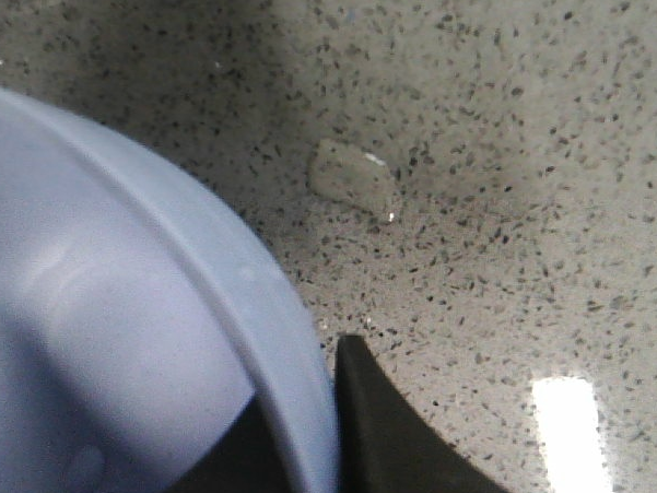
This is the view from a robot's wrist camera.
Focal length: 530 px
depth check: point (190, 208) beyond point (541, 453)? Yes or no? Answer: no
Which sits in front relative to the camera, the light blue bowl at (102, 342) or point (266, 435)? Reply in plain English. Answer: Point (266, 435) is closer.
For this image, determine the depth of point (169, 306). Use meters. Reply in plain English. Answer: I'd say 0.158 m.
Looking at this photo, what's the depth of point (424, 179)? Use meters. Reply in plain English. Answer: That's 0.161 m.
